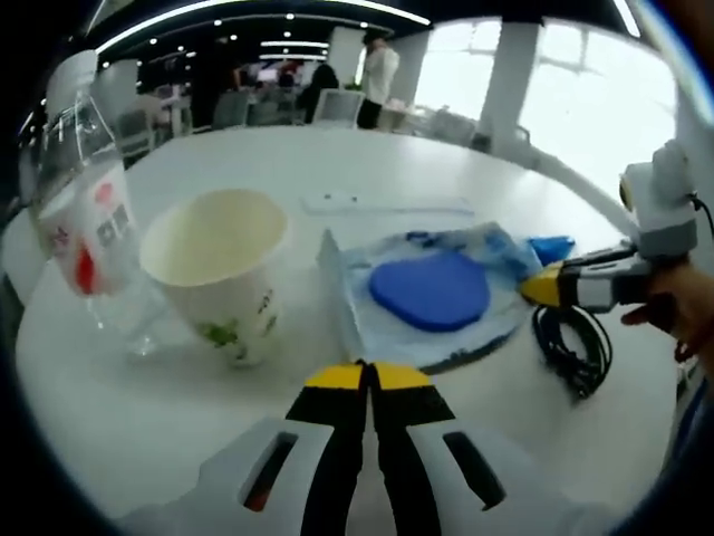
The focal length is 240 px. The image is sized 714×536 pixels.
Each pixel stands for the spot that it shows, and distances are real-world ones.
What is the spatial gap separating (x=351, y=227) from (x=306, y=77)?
17.788 ft

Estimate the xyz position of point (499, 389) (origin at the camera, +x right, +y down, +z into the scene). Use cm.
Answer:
(8.9, 8.5, 12.4)

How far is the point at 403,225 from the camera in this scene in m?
0.261

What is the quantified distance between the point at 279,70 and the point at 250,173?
206.59 inches

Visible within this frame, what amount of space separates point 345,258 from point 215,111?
7.627ft

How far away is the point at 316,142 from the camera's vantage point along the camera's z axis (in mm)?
507

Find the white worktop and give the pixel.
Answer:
(134, 413)

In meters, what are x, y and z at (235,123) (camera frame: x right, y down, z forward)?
(-1.157, -1.225, 1.610)

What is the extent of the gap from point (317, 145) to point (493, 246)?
17.08 inches

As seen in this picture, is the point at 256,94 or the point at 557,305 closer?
the point at 557,305

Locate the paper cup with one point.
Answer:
(219, 271)

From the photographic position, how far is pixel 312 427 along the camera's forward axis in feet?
0.199

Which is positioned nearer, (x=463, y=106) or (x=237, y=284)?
(x=237, y=284)

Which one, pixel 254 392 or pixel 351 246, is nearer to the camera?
pixel 254 392

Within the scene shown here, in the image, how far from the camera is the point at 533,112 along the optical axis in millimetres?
1639

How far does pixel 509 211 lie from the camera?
38.3 cm

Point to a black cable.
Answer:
(575, 344)

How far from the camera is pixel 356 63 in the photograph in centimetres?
380.6

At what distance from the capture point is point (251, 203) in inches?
4.05

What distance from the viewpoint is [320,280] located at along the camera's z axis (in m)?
0.176
